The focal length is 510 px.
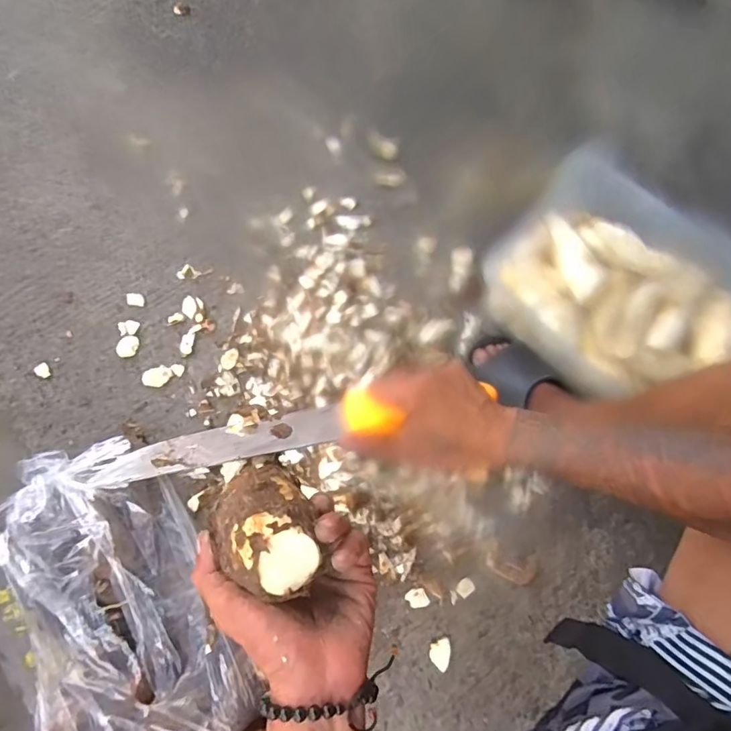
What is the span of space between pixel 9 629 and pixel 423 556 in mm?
600

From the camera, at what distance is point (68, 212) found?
2.939ft

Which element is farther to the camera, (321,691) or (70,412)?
(70,412)

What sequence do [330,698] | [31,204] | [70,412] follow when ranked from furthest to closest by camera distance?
[31,204] → [70,412] → [330,698]

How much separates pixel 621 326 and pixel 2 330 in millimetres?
967

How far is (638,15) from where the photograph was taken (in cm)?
105.2

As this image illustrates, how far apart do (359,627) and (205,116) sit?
94.1 centimetres

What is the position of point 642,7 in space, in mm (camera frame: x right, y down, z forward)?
(558, -723, 1038)

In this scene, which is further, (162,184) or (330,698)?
(162,184)

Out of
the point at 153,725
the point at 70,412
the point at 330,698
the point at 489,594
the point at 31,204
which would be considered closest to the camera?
the point at 330,698

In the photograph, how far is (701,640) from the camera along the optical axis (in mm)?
383

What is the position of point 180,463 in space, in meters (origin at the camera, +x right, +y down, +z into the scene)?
(-0.130, 0.069, 0.362)

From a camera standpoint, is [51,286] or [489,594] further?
[51,286]

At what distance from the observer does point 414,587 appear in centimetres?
72.6

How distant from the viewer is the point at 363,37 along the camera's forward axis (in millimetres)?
1003

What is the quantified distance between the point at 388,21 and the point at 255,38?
0.263 meters

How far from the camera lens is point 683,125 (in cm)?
106.2

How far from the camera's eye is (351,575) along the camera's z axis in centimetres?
34.3

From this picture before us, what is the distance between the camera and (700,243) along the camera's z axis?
2.331 feet

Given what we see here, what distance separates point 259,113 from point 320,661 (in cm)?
93.2

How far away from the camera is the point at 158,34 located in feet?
3.261

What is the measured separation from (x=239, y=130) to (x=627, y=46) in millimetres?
841

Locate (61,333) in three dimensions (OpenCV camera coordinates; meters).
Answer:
(-0.495, -0.052, 0.837)
